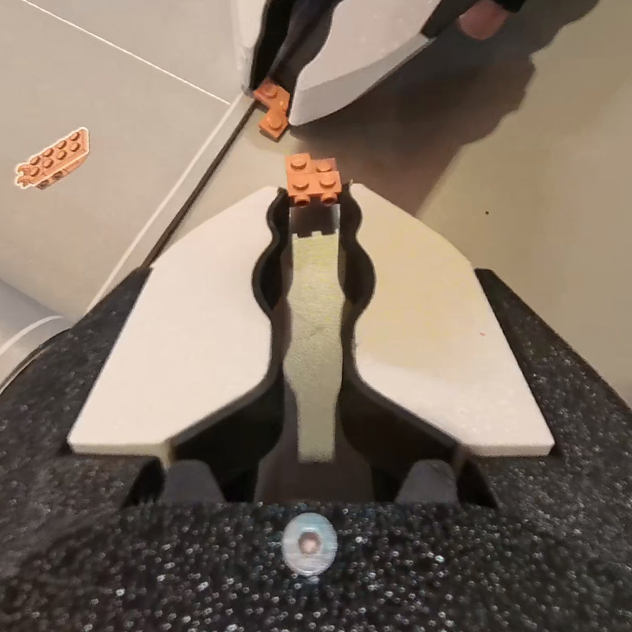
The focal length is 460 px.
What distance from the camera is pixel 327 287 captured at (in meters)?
0.15

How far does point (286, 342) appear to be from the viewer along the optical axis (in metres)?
0.15

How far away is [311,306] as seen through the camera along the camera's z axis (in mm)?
150

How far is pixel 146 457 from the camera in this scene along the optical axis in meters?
0.07

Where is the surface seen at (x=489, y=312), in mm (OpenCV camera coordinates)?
(32, -2, 85)

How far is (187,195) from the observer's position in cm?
15.0

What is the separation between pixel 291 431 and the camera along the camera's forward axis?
0.482ft

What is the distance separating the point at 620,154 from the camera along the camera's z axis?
0.15 m

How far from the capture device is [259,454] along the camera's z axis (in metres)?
0.08

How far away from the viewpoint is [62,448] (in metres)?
0.07

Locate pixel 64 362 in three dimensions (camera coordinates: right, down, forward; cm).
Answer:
(-4.0, 0.6, 7.6)

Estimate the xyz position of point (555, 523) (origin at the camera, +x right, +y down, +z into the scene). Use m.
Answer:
(0.028, 0.023, 0.060)
